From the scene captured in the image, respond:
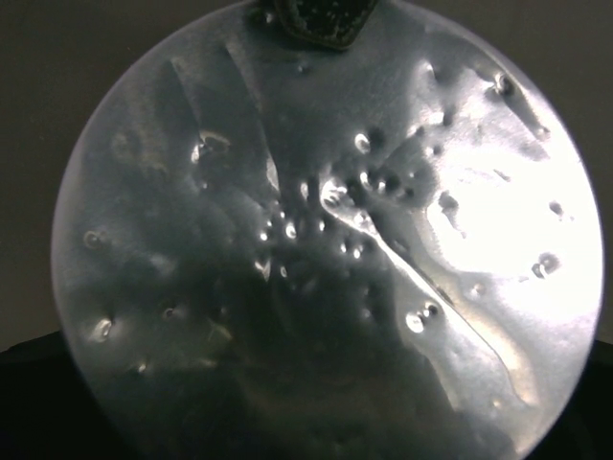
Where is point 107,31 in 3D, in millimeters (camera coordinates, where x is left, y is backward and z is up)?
(96, -174, 94)

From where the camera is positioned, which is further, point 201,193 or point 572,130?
point 572,130

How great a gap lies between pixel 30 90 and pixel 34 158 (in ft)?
0.110

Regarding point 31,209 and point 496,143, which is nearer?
point 496,143

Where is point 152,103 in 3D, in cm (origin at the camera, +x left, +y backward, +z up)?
(2.6, -6.0, 2.1)

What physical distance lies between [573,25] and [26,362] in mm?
239

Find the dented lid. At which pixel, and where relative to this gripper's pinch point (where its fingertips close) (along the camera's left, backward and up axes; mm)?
[326, 240], offset (-1, 94, 18)

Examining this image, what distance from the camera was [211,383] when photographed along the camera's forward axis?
0.053 metres

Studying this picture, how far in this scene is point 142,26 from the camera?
0.175m

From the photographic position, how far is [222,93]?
61mm

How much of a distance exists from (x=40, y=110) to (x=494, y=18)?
0.215 metres

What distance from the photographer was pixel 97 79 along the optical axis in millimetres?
170

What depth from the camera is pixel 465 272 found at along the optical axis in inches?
2.22

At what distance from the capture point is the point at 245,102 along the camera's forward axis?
0.060 m

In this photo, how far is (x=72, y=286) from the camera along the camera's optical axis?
55 mm

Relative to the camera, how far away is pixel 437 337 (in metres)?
0.054

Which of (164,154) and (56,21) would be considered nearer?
(164,154)

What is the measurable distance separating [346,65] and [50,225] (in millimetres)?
153
